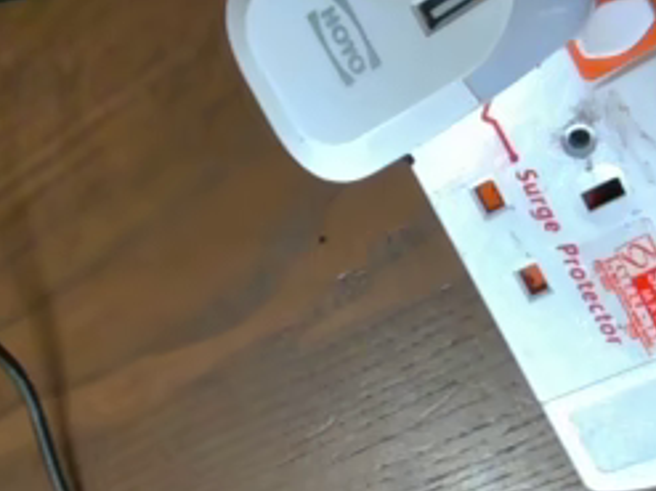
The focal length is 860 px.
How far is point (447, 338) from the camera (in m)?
0.24
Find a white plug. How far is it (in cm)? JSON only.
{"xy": [373, 67], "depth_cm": 16.8}
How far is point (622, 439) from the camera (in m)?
0.21
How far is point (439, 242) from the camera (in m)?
0.23
